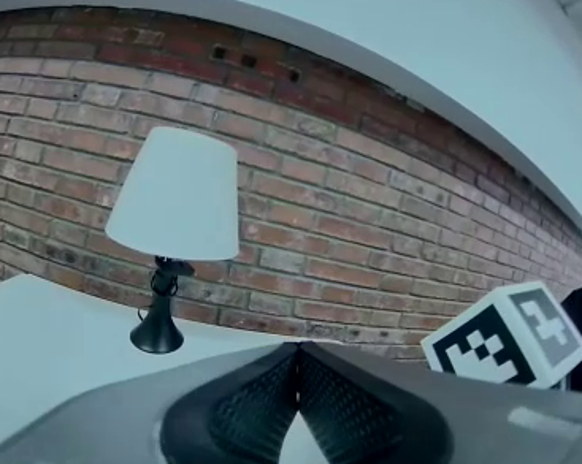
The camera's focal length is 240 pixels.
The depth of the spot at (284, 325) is 24.5 inches.
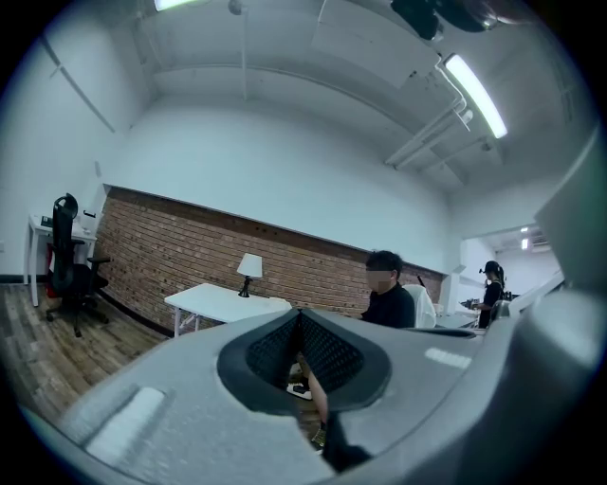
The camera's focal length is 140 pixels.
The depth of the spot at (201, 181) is 46.1 inches.
